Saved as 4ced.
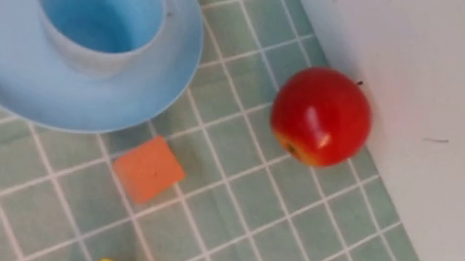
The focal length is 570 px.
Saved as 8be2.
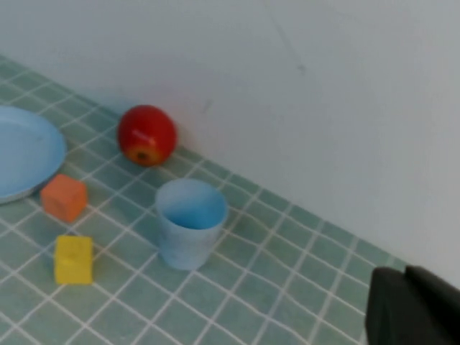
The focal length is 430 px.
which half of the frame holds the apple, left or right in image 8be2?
left
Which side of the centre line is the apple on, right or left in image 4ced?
right
